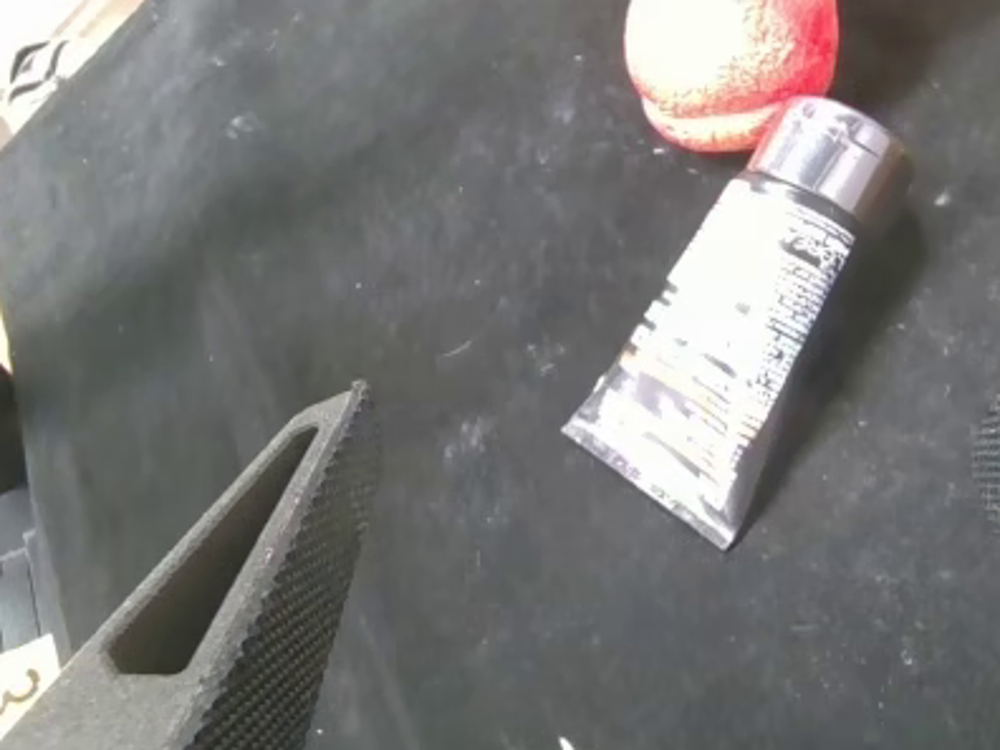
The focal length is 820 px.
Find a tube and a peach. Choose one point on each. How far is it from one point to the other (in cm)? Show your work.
Tube: at (736, 352), depth ~ 24.5 cm
Peach: at (733, 56), depth ~ 26.0 cm
Gap in the image plane ~ 9.6 cm
Depth gap = 26.0 - 24.5 = 1.5 cm
Distance = sqrt(gap in the image plane**2 + depth gap**2) = sqrt(9.6**2 + 1.5**2) = 9.7 cm
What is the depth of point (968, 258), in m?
0.25
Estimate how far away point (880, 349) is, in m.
0.25
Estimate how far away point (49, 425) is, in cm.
45.1
